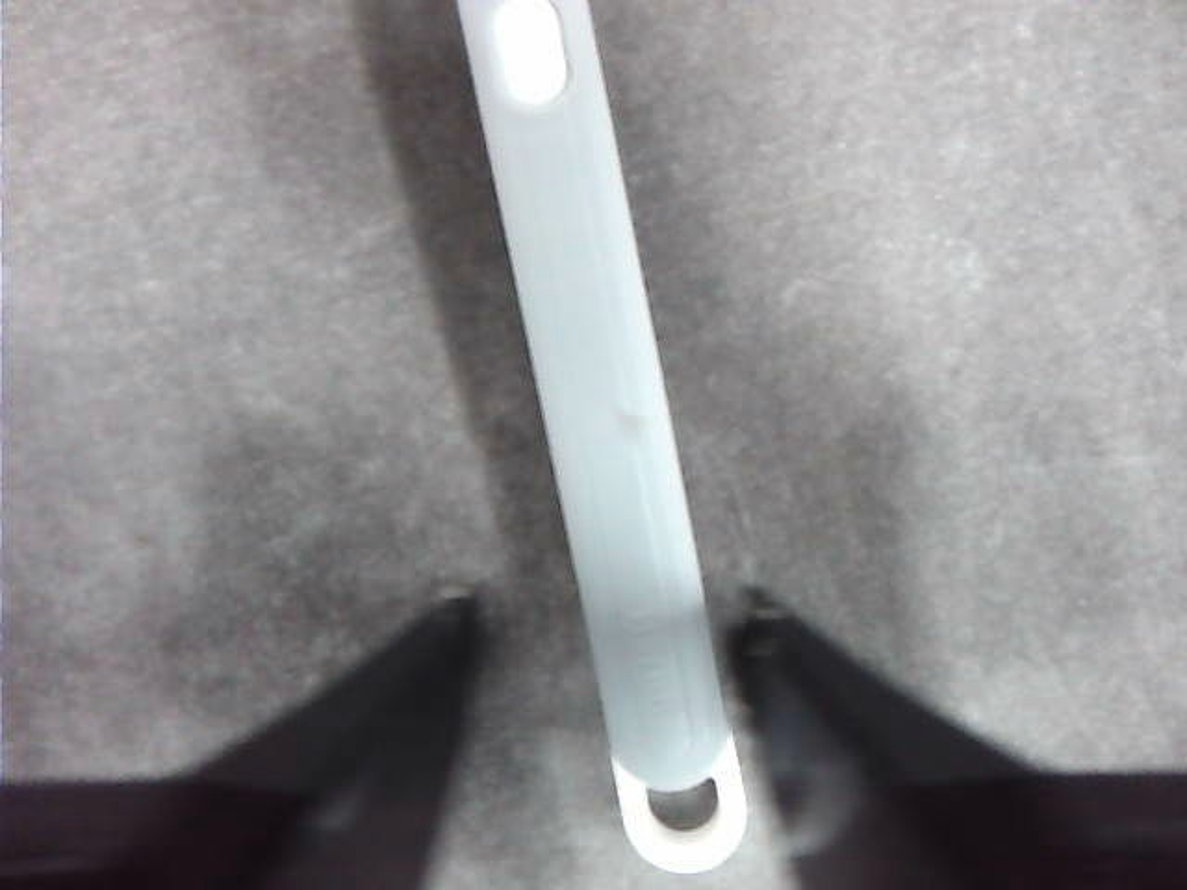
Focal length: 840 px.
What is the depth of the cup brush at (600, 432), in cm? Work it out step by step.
Physical size ≈ 1.8 cm
Edges: (548, 443), (670, 418)
Size in the image = sqrt((670 - 548)^2 + (443 - 418)^2) = 125 px
Depth = focal length * physical size / size in the image = 840 * 1.8 / 125 = 12.1 cm
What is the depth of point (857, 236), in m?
0.144
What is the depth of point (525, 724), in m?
0.136
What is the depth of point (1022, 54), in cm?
14.8
